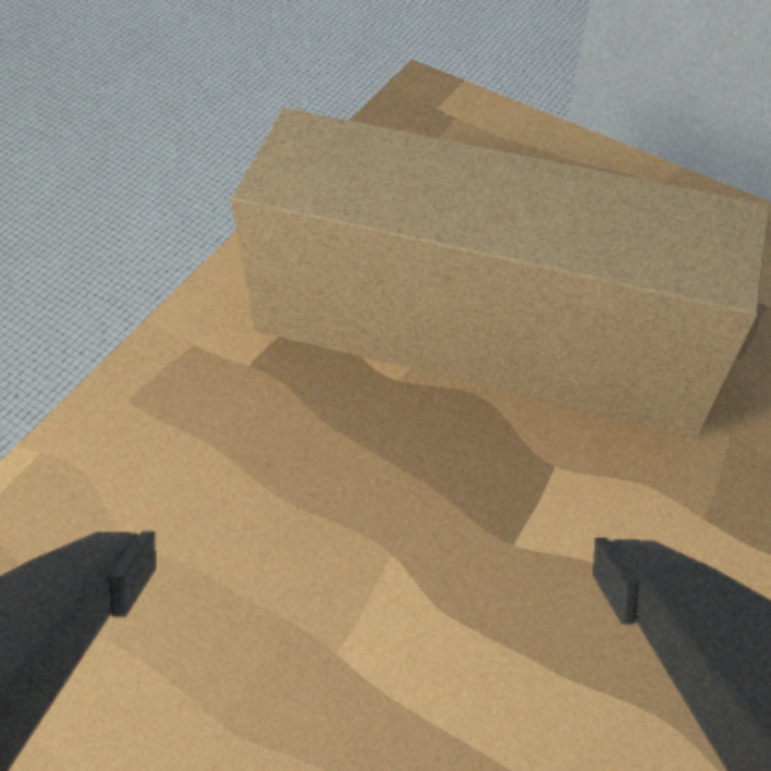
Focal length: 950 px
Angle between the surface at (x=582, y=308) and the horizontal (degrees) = 90
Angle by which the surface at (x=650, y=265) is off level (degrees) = 0
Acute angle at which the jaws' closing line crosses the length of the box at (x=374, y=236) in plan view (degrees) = 17
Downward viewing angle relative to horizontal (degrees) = 54
